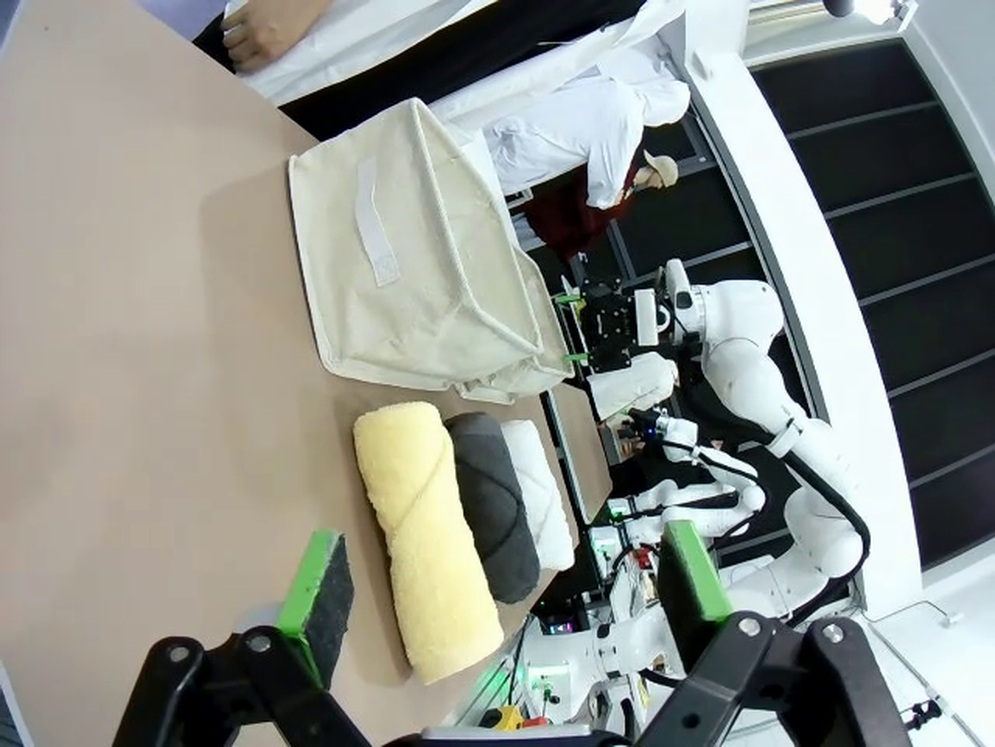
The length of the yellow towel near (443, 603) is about 21 centimetres.
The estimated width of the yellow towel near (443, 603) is 6 centimetres.
